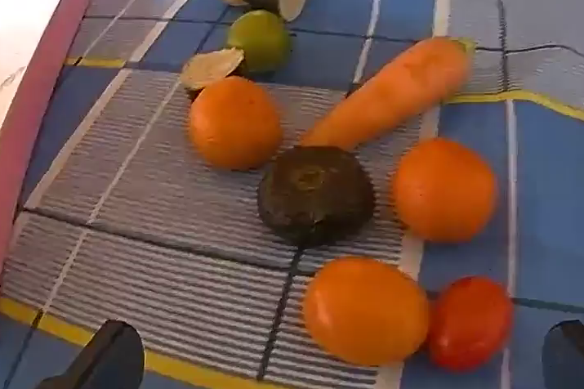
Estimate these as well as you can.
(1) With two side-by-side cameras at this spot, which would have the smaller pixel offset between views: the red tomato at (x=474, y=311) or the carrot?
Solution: the carrot
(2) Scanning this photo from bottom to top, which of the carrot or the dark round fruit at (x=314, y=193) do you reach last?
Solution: the carrot
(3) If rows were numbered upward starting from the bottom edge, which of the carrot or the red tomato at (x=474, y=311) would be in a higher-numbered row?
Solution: the carrot
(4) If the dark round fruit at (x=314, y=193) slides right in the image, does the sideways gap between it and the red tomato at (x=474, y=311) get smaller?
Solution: yes
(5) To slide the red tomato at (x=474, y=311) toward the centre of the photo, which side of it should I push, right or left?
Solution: right
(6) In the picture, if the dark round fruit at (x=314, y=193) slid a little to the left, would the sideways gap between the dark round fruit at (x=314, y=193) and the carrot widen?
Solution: yes
